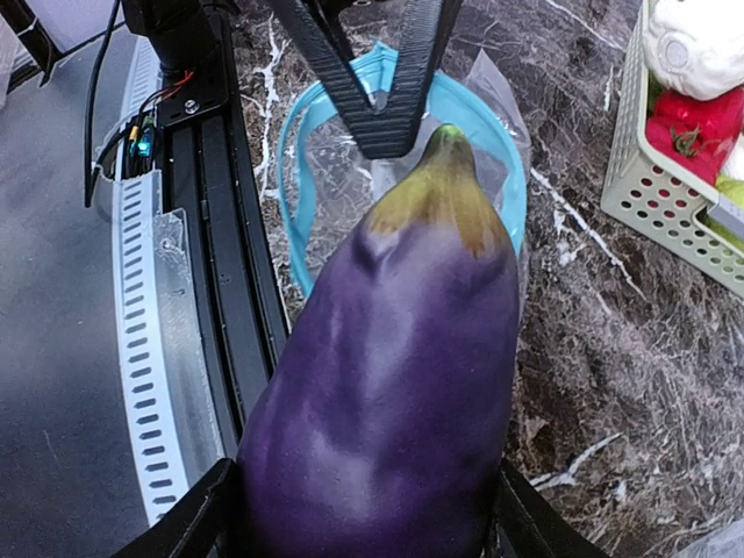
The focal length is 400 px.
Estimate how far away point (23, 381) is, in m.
0.240
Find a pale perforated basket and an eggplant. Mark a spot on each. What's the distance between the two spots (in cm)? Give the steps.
Pale perforated basket: at (652, 194), depth: about 21.0 cm
Eggplant: at (373, 442), depth: about 6.9 cm
Offset in the image plane: about 20.8 cm
Depth offset = 21.0 - 6.9 = 14.1 cm
Straight-line distance = sqrt(offset in the image plane^2 + depth offset^2) = sqrt(20.8^2 + 14.1^2) = 25.1 cm
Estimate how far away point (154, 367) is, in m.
0.240
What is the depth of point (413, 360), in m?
0.071
